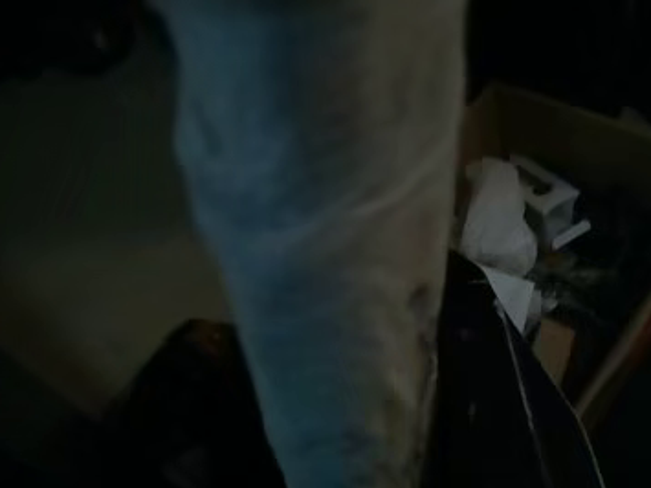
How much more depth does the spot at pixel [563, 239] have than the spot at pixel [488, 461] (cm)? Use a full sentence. The depth of the spot at pixel [563, 239] exceeds that of the spot at pixel [488, 461] by 69.8cm.
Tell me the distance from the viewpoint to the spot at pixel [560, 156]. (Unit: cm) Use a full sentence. Seen from the camera, the spot at pixel [560, 156] lies at a depth of 82.3cm.
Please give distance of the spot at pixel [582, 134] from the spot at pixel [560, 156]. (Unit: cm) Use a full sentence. The distance from the spot at pixel [582, 134] to the spot at pixel [560, 156] is 4.6cm.
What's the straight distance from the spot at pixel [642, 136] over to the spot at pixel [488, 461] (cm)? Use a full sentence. The estimated distance from the spot at pixel [488, 461] to the spot at pixel [642, 136] is 75.4cm.
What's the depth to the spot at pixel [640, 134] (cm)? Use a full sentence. The range from the camera to the spot at pixel [640, 134] is 74.2cm.
